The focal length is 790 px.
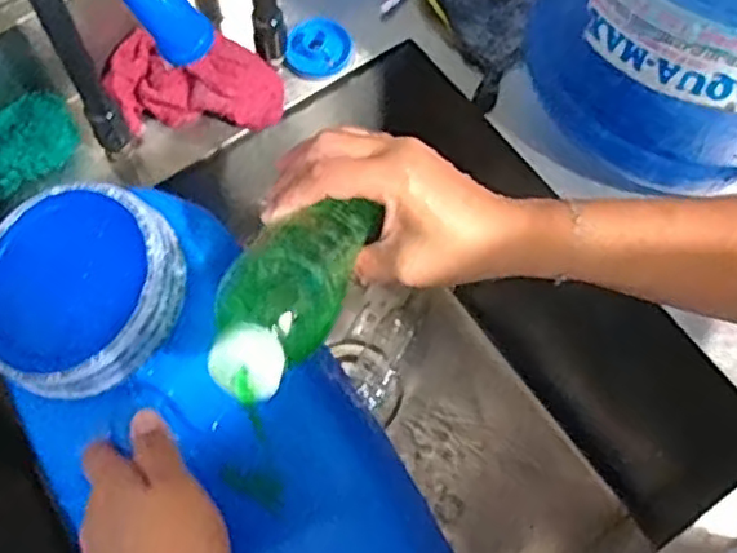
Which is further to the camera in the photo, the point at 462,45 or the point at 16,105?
the point at 462,45

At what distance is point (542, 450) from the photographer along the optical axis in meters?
0.882

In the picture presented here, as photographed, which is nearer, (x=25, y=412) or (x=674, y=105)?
(x=25, y=412)

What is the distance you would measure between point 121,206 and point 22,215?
0.063m

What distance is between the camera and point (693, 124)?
1.720 ft

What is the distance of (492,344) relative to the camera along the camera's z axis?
0.913 metres

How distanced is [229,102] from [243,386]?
34.1cm

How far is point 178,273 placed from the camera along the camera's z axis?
0.442 m

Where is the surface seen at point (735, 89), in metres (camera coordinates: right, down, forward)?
(0.220, -0.113, 0.478)

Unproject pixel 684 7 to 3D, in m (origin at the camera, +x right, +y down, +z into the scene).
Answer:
(0.178, -0.152, 0.445)

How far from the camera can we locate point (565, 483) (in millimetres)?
869

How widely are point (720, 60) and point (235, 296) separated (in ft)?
1.019

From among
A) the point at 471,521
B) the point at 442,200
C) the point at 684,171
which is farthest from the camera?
the point at 471,521

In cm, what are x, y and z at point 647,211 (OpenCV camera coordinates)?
(14.5, -3.4, 41.6)

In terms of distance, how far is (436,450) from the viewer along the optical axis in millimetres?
890

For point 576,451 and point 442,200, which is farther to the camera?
point 576,451

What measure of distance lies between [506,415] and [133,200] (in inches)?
22.54

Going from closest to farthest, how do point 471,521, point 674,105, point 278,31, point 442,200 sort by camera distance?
point 442,200 → point 674,105 → point 278,31 → point 471,521

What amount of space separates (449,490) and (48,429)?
0.524 meters

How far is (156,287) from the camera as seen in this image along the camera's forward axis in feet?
1.394

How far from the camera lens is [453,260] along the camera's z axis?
1.387 feet

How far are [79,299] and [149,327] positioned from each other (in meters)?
0.045

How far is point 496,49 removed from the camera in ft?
2.190
